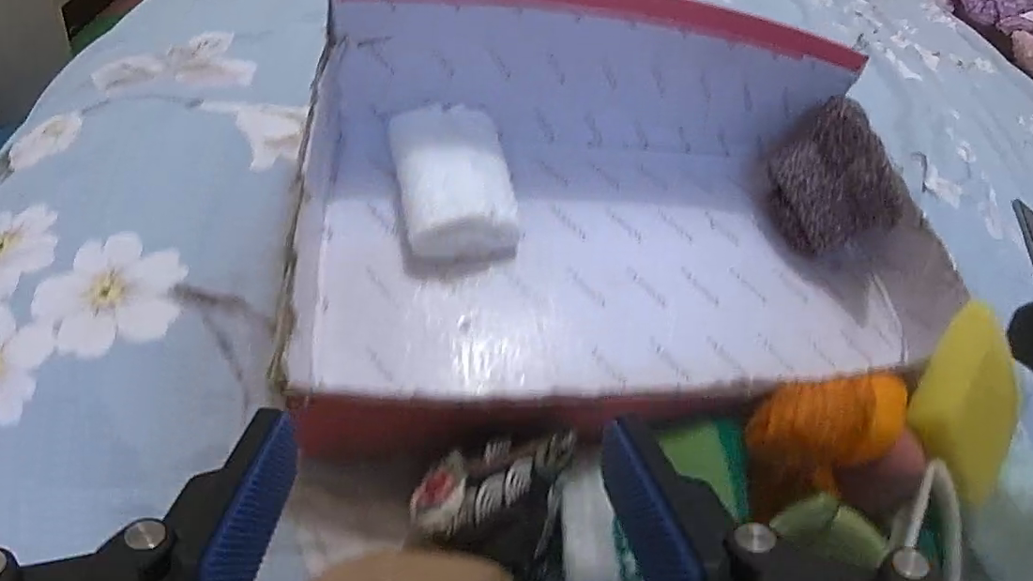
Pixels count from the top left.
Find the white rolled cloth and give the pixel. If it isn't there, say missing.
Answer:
(x=456, y=194)
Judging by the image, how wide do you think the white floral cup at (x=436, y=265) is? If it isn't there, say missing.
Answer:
missing
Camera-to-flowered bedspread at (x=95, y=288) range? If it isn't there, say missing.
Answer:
~20cm
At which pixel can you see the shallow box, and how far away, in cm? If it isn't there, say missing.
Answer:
(x=564, y=288), 22cm
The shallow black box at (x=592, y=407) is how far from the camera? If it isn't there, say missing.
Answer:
missing
